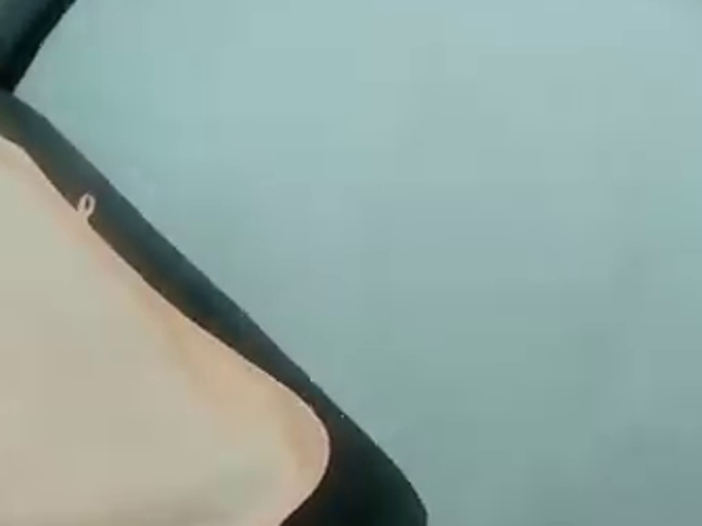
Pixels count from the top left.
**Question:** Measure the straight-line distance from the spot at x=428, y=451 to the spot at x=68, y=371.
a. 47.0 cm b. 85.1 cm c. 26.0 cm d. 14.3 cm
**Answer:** a

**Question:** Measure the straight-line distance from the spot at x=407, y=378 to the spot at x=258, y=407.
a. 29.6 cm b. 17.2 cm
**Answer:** a

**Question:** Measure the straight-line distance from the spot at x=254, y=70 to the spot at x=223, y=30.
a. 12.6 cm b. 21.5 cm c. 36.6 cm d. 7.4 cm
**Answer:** a

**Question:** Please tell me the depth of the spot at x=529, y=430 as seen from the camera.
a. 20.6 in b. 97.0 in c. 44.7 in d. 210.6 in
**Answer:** a

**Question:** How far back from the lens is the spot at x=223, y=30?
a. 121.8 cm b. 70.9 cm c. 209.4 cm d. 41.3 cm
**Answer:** b

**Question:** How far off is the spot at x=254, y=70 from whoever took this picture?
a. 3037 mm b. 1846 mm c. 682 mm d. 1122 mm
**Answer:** c

